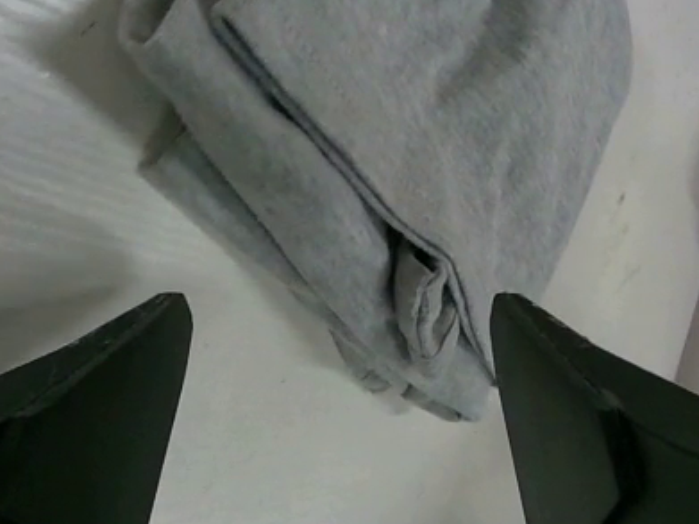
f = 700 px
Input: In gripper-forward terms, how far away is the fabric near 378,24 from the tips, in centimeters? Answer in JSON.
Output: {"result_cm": 7.8}
